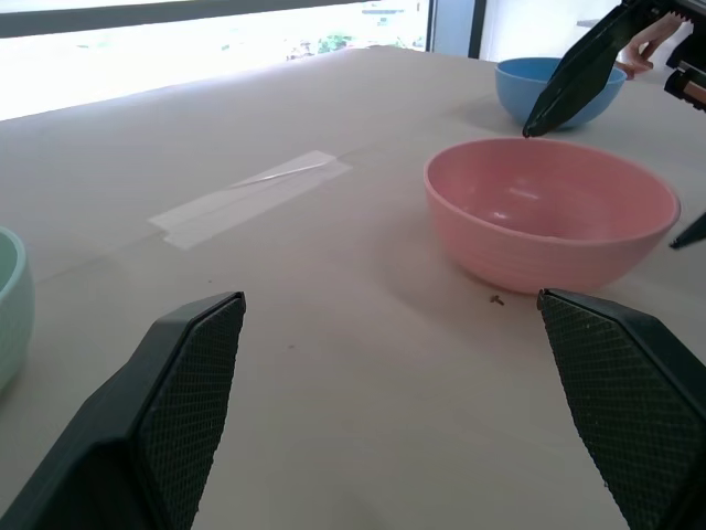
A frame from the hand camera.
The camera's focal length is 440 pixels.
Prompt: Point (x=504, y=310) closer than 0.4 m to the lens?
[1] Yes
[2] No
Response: [1]

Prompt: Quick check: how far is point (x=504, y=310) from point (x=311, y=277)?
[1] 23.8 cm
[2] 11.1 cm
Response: [2]

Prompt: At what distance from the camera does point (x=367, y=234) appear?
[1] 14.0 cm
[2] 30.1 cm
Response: [2]

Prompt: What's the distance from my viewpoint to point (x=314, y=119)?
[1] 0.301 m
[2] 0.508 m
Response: [2]

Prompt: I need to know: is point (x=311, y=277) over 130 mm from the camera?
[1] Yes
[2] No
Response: [1]

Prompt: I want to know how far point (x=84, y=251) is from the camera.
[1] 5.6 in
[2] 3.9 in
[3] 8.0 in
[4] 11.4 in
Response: [4]

